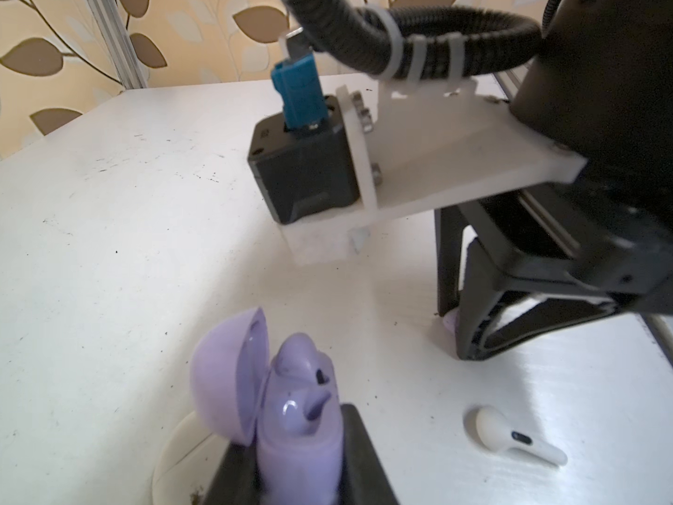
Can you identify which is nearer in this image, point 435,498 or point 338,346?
point 435,498

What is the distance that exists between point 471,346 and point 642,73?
0.374 ft

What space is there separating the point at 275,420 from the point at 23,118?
2.204 feet

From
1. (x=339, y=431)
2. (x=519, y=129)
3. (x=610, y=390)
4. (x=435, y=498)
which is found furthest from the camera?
(x=610, y=390)

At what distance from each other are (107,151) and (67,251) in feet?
0.695

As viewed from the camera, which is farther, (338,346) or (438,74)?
(338,346)

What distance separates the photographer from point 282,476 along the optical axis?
0.247ft

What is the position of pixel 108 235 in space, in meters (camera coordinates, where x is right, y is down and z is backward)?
(-0.208, -0.015, -0.262)

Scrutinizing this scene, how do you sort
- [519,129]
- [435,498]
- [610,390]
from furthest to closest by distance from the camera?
[610,390]
[435,498]
[519,129]

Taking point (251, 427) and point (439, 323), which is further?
point (439, 323)

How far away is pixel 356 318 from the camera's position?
7.56 inches

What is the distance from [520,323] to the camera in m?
0.161

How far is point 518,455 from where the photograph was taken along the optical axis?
14.3 cm

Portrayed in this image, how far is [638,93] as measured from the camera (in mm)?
89

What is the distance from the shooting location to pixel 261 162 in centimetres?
10.1

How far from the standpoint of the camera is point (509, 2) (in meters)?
0.511

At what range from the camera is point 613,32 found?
0.293 feet

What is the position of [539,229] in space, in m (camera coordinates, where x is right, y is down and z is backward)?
(0.066, -0.007, -0.113)

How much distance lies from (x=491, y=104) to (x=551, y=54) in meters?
0.021

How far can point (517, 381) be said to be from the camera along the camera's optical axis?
0.538 ft

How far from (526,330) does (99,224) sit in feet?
1.120

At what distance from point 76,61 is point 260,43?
1.156 ft

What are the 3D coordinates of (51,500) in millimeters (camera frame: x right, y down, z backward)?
(-128, 104, -129)
